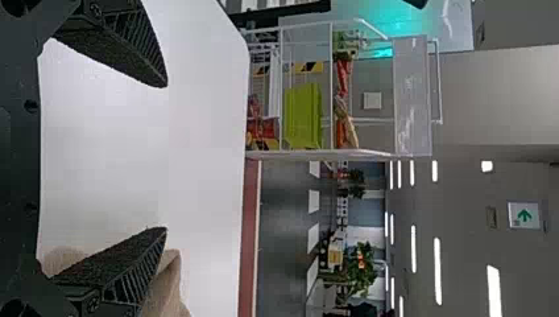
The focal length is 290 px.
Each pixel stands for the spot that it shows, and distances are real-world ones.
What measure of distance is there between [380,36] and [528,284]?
294.4 cm

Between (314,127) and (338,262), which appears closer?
(314,127)

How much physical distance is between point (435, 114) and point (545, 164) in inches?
60.72

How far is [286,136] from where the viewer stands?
5.166ft

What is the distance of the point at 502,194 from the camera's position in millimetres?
3303

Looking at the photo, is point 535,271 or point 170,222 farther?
point 535,271

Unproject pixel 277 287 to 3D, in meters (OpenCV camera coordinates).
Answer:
(-0.031, 1.827, 4.002)

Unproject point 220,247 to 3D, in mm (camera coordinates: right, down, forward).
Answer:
(-105, 161, 509)

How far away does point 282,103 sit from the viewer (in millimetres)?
1619

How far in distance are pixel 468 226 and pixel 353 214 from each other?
7380mm

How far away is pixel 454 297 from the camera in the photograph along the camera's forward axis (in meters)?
4.854

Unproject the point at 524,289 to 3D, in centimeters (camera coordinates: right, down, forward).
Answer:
(247.3, 134.2, 286.5)

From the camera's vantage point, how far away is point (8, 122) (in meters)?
0.083

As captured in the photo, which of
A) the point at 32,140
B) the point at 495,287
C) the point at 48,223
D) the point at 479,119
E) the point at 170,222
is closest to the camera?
the point at 32,140

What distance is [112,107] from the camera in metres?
0.280

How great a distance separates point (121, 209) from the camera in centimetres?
29.2

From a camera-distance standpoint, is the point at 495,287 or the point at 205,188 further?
the point at 495,287

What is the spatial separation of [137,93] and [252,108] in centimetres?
133.3

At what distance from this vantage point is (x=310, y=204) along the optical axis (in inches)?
275.13

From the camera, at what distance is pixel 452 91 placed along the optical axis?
6.594 feet

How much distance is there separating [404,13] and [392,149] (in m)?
1.196

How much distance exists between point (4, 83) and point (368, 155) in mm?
1562

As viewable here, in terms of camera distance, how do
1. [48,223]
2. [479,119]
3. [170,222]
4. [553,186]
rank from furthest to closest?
1. [553,186]
2. [479,119]
3. [170,222]
4. [48,223]
